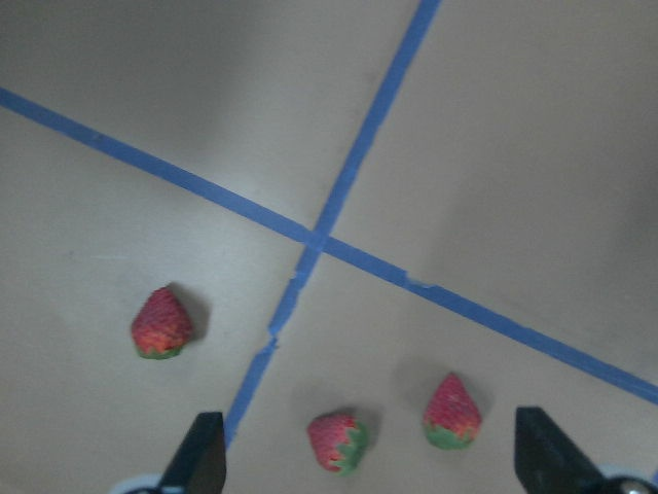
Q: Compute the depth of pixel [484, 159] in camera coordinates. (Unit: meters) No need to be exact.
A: 0.25 meters or so.
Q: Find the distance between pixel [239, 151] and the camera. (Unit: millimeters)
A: Maybe 263 millimeters.
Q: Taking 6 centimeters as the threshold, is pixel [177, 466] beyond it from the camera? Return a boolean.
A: true
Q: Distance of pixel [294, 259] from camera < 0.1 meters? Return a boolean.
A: false
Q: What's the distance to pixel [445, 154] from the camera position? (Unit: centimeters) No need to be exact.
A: The depth is 25 centimeters.
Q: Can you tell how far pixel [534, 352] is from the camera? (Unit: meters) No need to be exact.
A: 0.27 meters from the camera.
